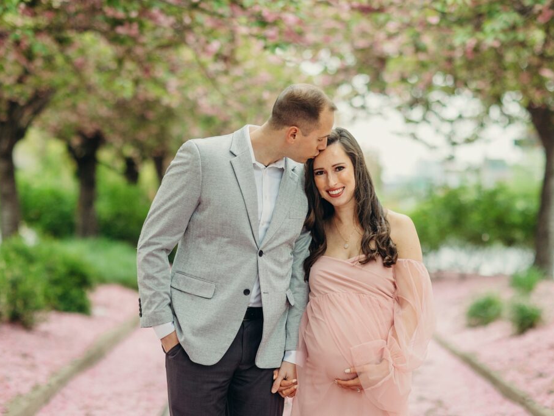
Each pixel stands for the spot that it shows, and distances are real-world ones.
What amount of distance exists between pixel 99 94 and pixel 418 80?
21.7ft

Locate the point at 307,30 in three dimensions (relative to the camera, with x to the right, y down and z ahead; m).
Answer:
(0.43, -2.53, 8.90)

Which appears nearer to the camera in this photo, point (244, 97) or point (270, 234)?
point (270, 234)

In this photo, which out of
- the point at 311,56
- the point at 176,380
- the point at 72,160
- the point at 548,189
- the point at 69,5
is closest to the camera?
the point at 176,380

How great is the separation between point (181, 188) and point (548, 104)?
9416mm

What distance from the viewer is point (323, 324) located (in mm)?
3277

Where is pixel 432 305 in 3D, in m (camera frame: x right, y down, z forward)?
(0.83, 0.52, 3.33)

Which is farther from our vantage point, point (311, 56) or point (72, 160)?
point (72, 160)

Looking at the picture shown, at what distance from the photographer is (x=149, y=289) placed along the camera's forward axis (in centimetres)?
290

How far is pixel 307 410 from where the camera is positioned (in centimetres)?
336

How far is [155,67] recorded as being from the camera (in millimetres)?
9057

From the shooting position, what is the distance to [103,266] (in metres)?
13.4

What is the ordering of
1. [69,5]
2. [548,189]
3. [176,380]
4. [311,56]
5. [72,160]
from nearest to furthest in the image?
[176,380] < [69,5] < [311,56] < [548,189] < [72,160]

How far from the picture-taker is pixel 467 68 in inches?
355

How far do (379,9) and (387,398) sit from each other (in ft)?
16.8

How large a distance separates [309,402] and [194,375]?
72 cm

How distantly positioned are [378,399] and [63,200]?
18.4 m

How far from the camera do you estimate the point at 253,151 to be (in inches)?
122

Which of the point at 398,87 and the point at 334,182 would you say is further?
the point at 398,87

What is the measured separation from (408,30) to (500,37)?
1.46 meters

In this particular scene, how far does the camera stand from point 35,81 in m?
9.18

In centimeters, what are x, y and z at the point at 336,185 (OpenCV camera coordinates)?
(31, -12, 328)

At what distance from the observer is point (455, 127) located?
11847 mm
